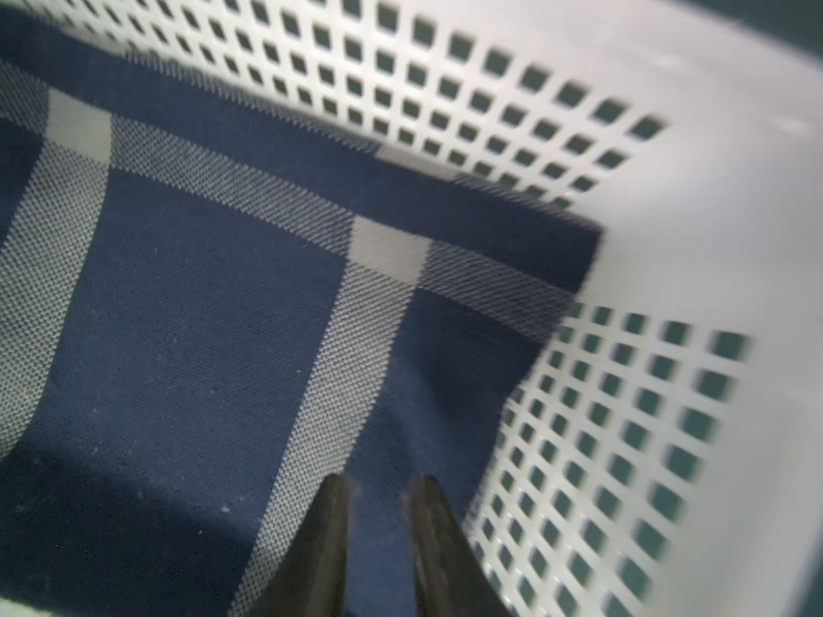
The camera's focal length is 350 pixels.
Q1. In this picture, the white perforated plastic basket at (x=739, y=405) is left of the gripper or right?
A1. right

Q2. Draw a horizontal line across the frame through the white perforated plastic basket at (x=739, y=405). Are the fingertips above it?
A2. no

